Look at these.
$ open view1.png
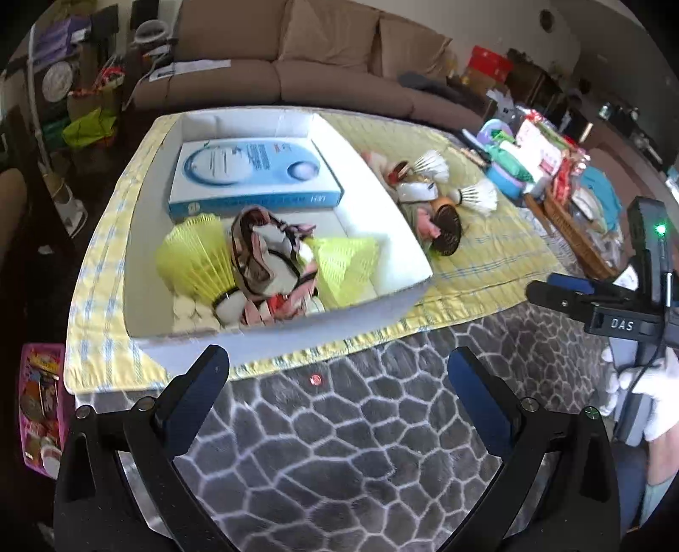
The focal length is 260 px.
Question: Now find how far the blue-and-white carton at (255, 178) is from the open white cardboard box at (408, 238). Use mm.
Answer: I'd say 167 mm.

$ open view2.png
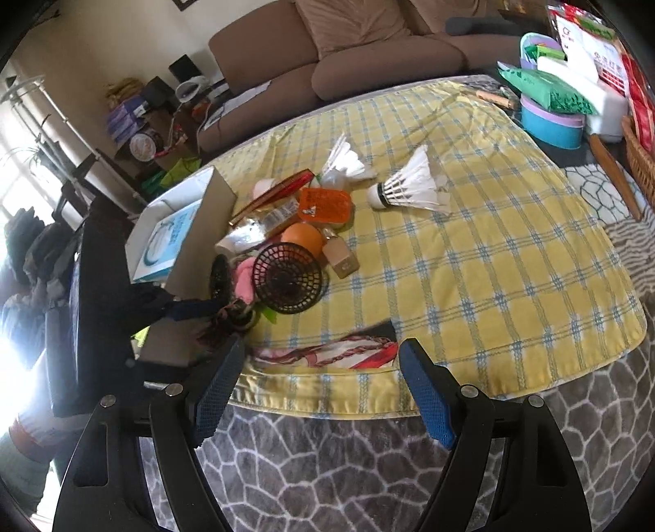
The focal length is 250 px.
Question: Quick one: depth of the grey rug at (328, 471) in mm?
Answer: 139 mm.

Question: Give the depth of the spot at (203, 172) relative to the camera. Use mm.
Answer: Estimated at 342 mm.

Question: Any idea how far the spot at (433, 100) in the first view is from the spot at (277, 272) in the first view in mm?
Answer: Estimated: 1388 mm.

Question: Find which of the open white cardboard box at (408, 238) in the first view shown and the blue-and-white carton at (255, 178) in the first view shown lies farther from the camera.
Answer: The farther one is the blue-and-white carton.

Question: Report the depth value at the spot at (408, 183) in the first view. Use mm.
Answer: 283 mm from the camera.

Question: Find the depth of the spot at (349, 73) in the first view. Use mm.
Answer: Maybe 1003 mm.

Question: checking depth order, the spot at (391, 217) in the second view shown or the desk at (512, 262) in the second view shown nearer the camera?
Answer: The desk at (512, 262) in the second view shown, I think.

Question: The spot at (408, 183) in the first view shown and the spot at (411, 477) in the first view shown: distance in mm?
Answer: Somewhere around 292 mm.

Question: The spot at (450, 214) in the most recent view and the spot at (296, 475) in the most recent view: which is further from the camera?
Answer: Farther: the spot at (450, 214) in the most recent view

